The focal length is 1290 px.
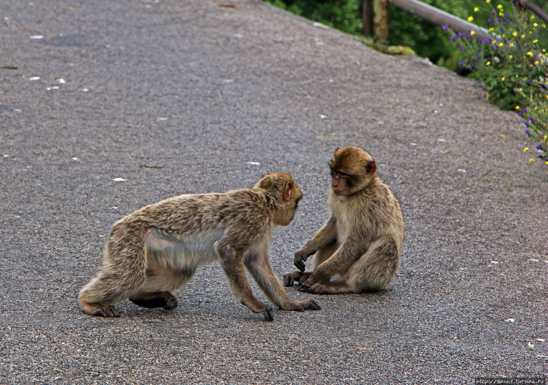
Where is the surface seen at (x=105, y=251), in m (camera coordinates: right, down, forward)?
(-0.95, 0.33, 7.23)

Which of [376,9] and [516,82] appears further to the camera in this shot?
[376,9]

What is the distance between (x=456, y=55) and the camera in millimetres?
21531

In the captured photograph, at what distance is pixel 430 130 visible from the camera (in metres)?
15.1

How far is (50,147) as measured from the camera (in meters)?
12.9

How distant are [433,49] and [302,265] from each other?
59.6 ft

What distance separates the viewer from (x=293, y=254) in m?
9.77

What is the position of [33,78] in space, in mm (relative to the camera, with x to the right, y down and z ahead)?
(-3018, -1435, 16156)

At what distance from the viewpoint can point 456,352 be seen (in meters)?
6.99

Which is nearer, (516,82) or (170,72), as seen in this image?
(516,82)

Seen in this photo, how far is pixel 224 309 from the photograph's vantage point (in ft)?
25.6

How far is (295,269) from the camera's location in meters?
9.36

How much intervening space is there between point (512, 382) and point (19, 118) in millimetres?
8824

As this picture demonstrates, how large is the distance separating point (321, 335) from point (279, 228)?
12.0ft

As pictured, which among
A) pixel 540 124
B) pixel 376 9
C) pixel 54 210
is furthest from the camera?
pixel 376 9

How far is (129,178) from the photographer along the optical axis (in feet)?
38.7

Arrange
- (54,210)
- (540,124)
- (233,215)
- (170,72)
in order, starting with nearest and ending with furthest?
1. (233,215)
2. (54,210)
3. (540,124)
4. (170,72)

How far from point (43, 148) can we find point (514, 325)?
6376 mm

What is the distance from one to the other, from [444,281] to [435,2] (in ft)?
54.7

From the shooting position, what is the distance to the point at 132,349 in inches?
253

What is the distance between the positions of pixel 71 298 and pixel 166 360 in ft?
5.09

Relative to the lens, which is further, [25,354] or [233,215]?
[233,215]

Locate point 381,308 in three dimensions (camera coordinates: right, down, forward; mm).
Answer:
(678, 733, 8102)
